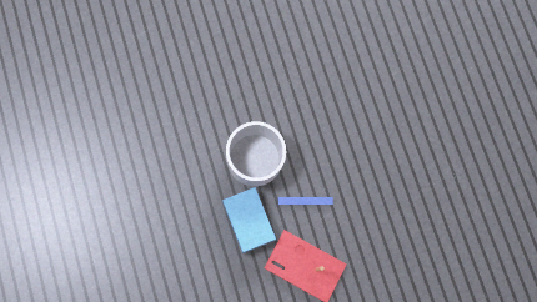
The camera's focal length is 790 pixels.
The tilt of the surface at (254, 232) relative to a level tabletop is 0 deg.
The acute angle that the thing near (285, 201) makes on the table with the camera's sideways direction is 1 deg.
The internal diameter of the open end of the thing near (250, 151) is 7.8 centimeters.
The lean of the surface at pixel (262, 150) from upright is 90 deg.
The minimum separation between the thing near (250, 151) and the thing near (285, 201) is 2.6 centimeters.
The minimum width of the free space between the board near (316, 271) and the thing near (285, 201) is 3.8 centimeters.
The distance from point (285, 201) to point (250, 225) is 7.3 centimeters.
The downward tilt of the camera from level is 79 deg.
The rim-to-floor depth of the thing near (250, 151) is 6.7 centimeters.
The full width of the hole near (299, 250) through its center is 1.5 centimeters.
